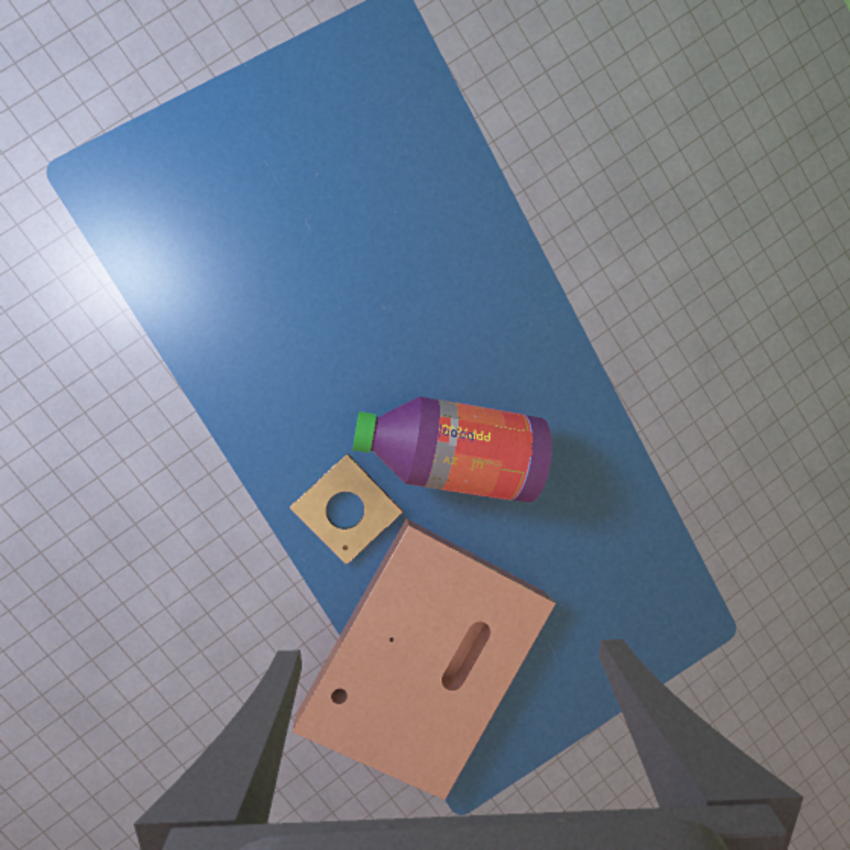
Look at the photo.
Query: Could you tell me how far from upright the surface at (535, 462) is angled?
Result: 88 deg
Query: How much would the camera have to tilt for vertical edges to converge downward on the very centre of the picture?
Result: 8 deg
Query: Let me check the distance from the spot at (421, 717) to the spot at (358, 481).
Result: 20.0 centimeters
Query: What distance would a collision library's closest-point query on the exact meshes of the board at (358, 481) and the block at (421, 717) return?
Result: 0.8 centimeters
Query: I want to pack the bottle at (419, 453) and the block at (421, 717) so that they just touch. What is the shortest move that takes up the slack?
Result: 3.6 centimeters
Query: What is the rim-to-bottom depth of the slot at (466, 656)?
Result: 2.0 centimeters
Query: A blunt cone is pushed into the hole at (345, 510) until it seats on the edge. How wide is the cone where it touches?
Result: 3.2 centimeters
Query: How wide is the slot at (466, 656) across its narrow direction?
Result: 1.9 centimeters
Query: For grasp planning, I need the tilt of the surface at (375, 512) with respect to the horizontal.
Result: 0 deg
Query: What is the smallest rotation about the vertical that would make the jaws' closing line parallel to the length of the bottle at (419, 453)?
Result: 11 deg
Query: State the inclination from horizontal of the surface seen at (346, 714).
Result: 0 deg
